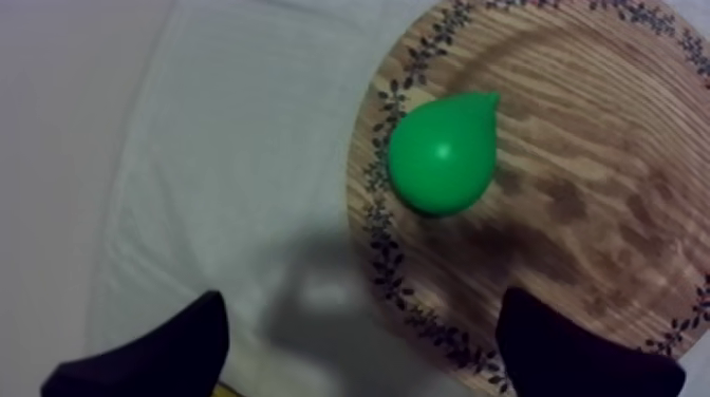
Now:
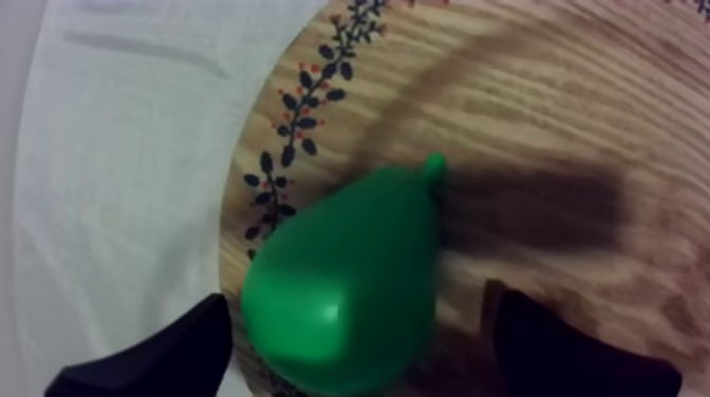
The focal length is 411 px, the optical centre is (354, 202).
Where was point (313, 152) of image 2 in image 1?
[423, 83]
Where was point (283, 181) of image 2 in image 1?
[403, 97]
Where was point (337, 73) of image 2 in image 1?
[443, 40]
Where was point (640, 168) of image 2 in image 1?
[611, 114]
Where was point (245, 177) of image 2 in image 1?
[379, 93]
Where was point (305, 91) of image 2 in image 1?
[423, 48]
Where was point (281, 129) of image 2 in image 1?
[406, 67]
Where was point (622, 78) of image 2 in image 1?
[602, 63]
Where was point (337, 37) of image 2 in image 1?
[444, 21]
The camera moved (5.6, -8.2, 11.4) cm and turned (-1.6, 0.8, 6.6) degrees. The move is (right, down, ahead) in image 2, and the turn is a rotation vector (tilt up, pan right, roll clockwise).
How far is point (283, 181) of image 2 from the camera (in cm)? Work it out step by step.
Match in image 1: (403, 97)
Lens distortion: small
Without the rotation = (403, 97) rotated by (1.6, -0.8, -6.6) degrees = (384, 80)
Disparity in x = 384 − 283 = 101 px
Pixels from centre = 384 − 354 = 30 px
Depth = (focal length × move right − pixels from centre × move ahead) ÷ disparity = (411 × 5.6 − 30 × 11.4) ÷ 101 = (2301.6 − 342) ÷ 101 = 1959.6 ÷ 101 = 19.4 cm
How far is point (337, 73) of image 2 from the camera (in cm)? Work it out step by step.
Match in image 1: (443, 40)
Lens distortion: too large to triangulate
Estimated depth ≈ 17.5 cm
